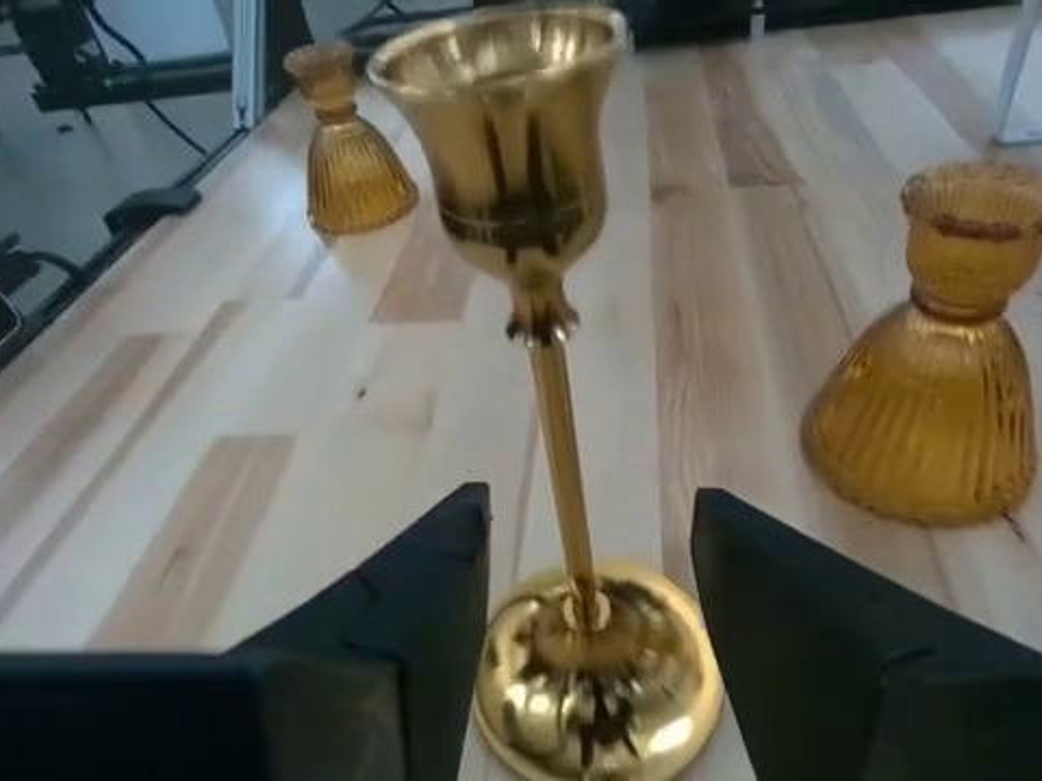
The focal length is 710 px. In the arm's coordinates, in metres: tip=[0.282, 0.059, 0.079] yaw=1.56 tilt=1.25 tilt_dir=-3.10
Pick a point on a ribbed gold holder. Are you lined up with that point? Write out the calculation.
Ribbed gold holder: at (919, 437)
Where the gripper would land if lowered vertically: (626, 755)
Gap right in the picture ≈ 0.091 m
Gap up in the picture ≈ 0.075 m
Picture right, in the arm's axes = (cos(yaw), sin(yaw)) = (cos(1.56), sin(1.56)) = (0.011, 1.000)
Picture up, in the arm's axes = (-sin(yaw), cos(yaw)) = (-1.000, 0.011)
Move = gap right × picture right + gap up × picture up = 0.091 × (0.011, 1.000) + 0.075 × (-1.000, 0.011) = (-0.074, 0.092) m
Target = tip + move = (0.282, 0.059) + (-0.074, 0.092) = (0.208, 0.151) m
Distance to move = √((-0.074)² + 0.092²) = 0.118 m
Lined up (within 0.02 m)? 0.118 ≥ 0.02, so no
